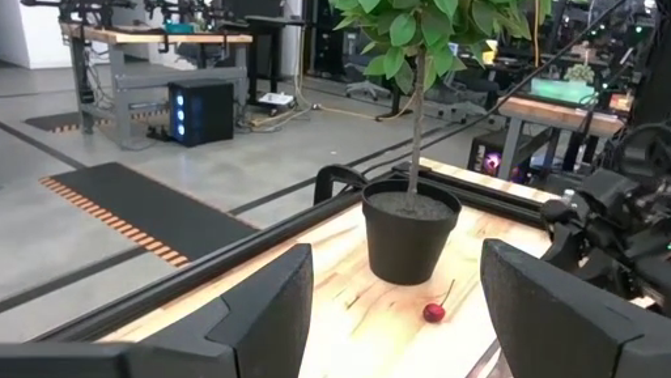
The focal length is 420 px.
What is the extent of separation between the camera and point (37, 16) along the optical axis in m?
5.06

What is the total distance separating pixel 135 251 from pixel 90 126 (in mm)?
2277

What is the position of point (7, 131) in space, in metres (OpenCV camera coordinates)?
(-2.767, -0.486, 3.680)

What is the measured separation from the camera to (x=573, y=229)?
0.45 meters

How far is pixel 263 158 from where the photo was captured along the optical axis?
3.62 meters

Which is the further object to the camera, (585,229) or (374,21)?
(585,229)

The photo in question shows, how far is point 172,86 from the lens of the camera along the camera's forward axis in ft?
11.84

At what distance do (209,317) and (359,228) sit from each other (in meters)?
0.60

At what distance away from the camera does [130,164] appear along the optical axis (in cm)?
324.0

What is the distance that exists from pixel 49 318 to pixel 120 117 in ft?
7.39

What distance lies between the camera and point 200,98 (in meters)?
3.67

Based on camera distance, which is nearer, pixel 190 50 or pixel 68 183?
pixel 68 183

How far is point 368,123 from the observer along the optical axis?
16.623 feet

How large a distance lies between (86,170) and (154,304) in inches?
119.92

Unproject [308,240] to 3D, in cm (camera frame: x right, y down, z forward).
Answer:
(-3.9, 7.3, 61.5)

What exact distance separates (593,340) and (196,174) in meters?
3.27

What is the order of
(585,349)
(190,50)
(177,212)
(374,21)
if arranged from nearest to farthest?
1. (585,349)
2. (374,21)
3. (177,212)
4. (190,50)

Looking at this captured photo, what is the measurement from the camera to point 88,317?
42.2 centimetres

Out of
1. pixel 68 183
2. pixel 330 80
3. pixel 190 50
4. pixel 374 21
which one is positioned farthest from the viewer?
pixel 330 80

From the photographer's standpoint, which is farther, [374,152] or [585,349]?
[374,152]

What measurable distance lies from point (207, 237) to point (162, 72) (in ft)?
6.63

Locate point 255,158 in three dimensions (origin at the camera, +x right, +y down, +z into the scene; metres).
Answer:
(-0.665, -0.253, 3.601)

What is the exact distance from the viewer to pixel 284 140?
4153 mm
